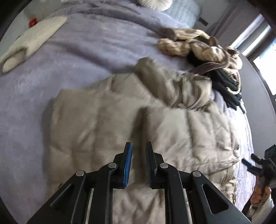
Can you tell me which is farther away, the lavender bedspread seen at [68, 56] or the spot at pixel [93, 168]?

Of the pair the lavender bedspread seen at [68, 56] and the spot at pixel [93, 168], the one farther out is the lavender bedspread seen at [68, 56].

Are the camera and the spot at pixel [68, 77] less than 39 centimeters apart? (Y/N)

Y

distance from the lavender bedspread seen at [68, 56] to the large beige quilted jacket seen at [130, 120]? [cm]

The real-world distance between the lavender bedspread seen at [68, 56] and the large beige quilted jacket seen at [130, 120] is approximately 28.4 centimeters.

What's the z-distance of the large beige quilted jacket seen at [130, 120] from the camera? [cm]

Seen from the camera, the large beige quilted jacket seen at [130, 120] lies at a depth of 17.0 centimeters.

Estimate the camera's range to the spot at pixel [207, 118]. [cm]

In this image, the depth of the spot at pixel [207, 118] is roughly 23.0 centimeters.

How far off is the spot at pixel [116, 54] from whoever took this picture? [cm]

The range from the camera to the spot at pixel [116, 54] is 27.6 centimeters.

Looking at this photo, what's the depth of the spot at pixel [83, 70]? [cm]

From the lens, the spot at pixel [83, 70] is about 22.6 centimeters away.

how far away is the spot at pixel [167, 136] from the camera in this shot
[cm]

The camera's distance to the spot at pixel [167, 136] comes out to 18.1 centimeters.

